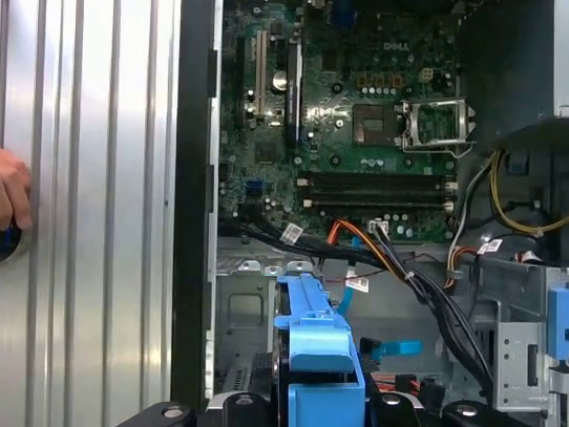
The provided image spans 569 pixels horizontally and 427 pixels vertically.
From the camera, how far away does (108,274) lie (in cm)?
43.5

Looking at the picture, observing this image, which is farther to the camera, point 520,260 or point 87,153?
point 87,153

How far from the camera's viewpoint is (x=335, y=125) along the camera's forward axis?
0.426 metres

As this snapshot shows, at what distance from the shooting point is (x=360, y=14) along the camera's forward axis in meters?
0.431

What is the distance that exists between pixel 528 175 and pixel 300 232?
268 mm

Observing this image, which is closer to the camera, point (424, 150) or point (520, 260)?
point (520, 260)

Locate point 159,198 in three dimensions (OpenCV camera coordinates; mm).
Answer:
(-132, -16, 439)

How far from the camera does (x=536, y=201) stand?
0.438m

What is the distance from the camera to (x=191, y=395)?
0.251 meters

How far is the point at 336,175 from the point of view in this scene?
0.420 meters

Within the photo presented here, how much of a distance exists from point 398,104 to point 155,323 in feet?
1.112

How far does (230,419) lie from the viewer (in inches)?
4.06

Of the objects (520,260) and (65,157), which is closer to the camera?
(520,260)

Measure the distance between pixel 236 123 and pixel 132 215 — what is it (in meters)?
0.146

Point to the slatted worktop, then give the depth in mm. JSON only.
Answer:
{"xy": [87, 220], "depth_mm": 437}

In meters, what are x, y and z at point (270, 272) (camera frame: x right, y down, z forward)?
(-0.014, 0.059, 0.420)

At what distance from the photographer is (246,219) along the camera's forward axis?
15.63 inches

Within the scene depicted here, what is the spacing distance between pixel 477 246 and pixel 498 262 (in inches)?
3.82
